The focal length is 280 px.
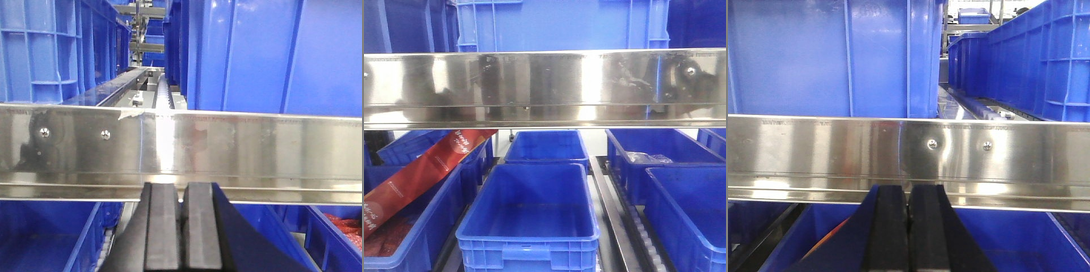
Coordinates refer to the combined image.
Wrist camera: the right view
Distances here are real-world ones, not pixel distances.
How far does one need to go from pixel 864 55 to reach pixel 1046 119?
0.258 m

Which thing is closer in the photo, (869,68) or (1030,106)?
(869,68)

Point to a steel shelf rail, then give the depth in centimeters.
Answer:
[842, 153], 30.1 centimeters

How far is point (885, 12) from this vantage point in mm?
288

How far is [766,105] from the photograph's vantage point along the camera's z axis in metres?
0.319

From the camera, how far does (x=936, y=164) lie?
0.966ft

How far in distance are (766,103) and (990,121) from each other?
245 millimetres

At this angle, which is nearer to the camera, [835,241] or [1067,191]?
[835,241]

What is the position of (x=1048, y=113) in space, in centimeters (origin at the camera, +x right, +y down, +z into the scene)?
(19.7, -1.3, 37.8)

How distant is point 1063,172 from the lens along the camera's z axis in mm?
289

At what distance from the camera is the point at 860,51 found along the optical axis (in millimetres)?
298

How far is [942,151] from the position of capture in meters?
0.291

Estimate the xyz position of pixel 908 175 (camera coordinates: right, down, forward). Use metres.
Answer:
(0.007, 0.056, 0.300)

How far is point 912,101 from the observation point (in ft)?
1.017

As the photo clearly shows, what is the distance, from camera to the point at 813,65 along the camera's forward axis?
305 millimetres

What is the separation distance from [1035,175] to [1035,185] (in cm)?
1.2

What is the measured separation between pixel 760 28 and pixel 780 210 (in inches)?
28.19

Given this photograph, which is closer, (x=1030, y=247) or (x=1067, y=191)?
(x=1067, y=191)
